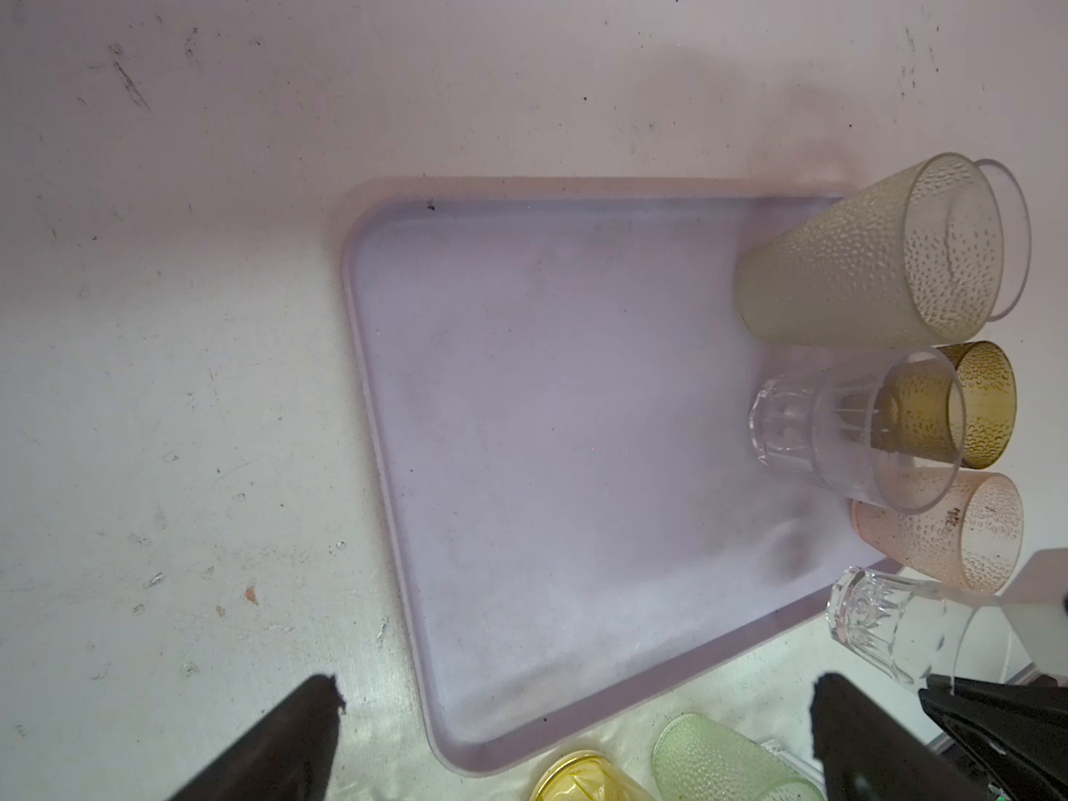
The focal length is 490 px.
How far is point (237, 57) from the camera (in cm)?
20.1
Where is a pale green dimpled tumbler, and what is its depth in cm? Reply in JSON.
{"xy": [738, 798], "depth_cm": 24.7}
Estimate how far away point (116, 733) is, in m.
0.20
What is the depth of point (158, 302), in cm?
19.4
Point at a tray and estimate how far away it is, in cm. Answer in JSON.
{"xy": [606, 550], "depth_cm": 28.4}
